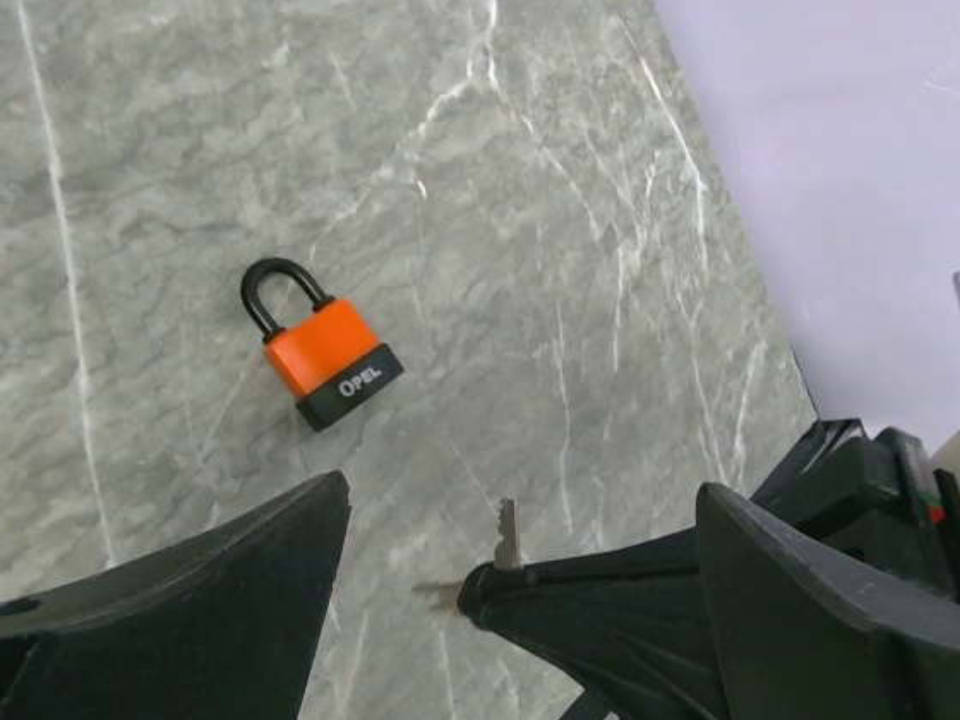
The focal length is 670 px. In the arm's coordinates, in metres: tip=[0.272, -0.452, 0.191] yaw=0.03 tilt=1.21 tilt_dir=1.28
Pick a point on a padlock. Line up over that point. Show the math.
Padlock: pixel (333, 362)
Where the gripper would land: (267, 520)
Offset right in the image ≈ 0.012 m
Offset up in the image ≈ 0.066 m
Image right, in the arm's axes = (cos(yaw), sin(yaw)) = (cos(0.03), sin(0.03)) = (1.000, 0.030)
Image up, in the arm's axes = (-sin(yaw), cos(yaw)) = (-0.030, 1.000)
Move = offset right × image right + offset up × image up = 0.012 × (1.000, 0.030) + 0.066 × (-0.030, 1.000) = (0.010, 0.066) m
Target = tip + move = (0.272, -0.452) + (0.010, 0.066) = (0.282, -0.386) m
Length of the move = √(0.010² + 0.066²) = 0.067 m
Lined up before the move (within 0.02 m)? 0.067 ≥ 0.02, so no
